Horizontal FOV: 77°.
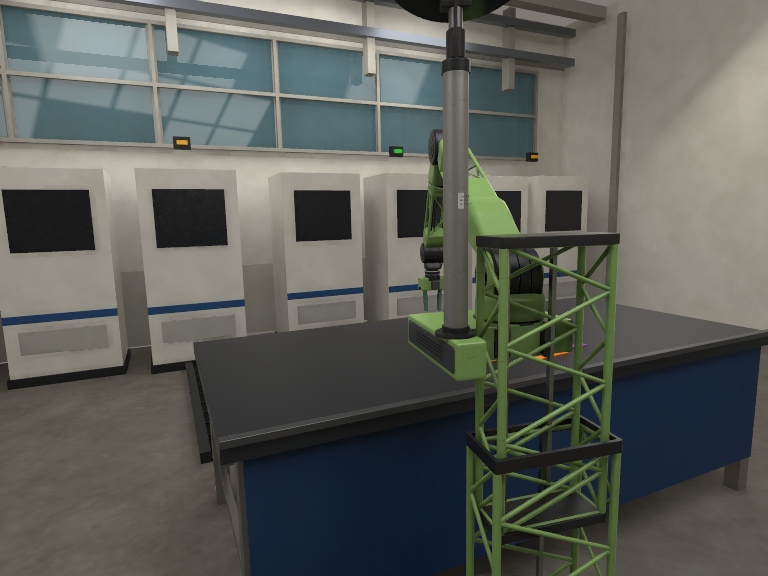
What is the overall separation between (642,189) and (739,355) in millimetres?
4806

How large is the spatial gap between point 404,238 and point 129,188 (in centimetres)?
302.4

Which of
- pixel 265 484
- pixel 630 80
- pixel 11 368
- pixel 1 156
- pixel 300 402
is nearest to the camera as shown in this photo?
pixel 265 484

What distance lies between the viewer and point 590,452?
103.6 centimetres

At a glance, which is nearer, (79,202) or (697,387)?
(697,387)

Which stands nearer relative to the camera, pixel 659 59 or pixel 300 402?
pixel 300 402

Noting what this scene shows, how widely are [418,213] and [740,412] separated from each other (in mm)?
3621

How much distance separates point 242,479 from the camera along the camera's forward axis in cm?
131.5

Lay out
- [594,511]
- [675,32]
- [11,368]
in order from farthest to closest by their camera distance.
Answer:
[675,32] > [11,368] > [594,511]

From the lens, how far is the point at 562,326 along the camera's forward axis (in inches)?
45.22

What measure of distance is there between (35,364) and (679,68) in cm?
754.0

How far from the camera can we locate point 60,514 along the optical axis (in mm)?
2302

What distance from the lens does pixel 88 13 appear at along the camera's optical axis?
15.646 ft

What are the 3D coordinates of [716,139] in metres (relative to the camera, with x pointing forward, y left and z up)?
(5.465, -3.792, 1.694)

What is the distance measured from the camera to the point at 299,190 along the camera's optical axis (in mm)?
4878

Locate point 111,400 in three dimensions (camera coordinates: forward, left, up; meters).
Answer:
(3.770, 2.144, -0.885)

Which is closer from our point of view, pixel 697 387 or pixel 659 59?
pixel 697 387

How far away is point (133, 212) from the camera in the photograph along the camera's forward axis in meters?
5.218

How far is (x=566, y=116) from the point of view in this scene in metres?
7.425

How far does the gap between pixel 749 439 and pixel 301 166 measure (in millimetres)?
5065

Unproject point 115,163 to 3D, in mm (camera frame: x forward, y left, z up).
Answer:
(5091, 2853, 1323)

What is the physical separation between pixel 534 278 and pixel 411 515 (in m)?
0.907

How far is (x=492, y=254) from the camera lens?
3.734 feet
